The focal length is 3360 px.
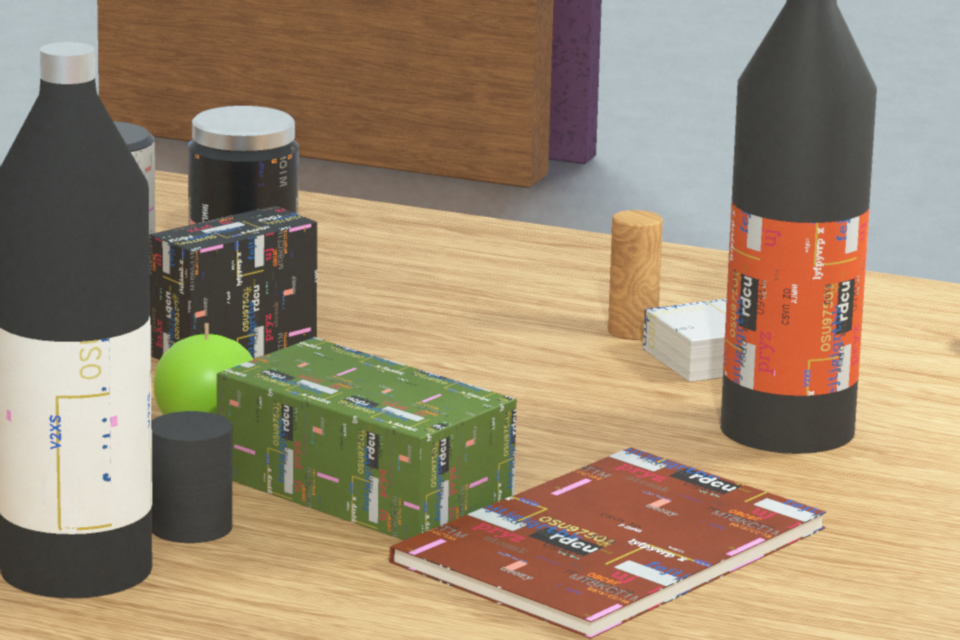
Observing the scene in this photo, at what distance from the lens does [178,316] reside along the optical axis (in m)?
2.26

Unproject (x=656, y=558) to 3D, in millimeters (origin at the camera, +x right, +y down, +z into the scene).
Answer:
(103, 139, 1960)

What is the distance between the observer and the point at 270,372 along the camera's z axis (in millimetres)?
2075

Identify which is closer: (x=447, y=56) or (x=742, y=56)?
(x=447, y=56)

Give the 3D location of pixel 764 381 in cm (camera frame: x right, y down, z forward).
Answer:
(18.1, 3.9, 214.4)

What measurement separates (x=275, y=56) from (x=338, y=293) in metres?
2.55

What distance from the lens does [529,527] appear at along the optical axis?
2.00m

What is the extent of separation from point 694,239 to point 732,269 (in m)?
2.51

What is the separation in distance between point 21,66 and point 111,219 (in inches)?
143.71

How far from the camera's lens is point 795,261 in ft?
6.93

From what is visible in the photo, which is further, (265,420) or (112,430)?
(265,420)

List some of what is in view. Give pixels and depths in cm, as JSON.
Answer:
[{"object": "cylinder", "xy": [634, 271], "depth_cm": 233.8}, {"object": "box", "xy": [235, 281], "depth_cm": 227.1}]

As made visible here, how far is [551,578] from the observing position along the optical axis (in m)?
1.93

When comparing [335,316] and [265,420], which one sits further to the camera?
[335,316]

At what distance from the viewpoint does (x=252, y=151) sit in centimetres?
237.1

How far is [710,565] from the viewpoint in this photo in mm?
1952

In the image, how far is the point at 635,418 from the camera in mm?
2208

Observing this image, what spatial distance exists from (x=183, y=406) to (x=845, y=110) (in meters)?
0.46
